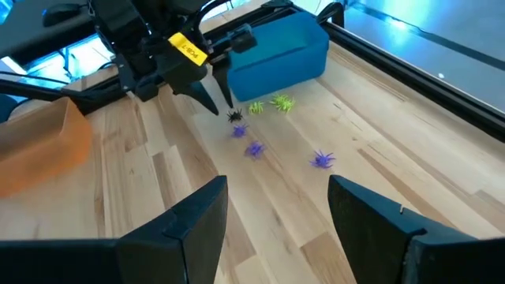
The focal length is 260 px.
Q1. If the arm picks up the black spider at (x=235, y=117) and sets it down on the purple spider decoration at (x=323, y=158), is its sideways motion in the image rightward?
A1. yes

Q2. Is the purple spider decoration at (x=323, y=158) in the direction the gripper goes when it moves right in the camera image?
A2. yes

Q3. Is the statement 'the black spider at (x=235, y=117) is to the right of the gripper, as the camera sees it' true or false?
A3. false

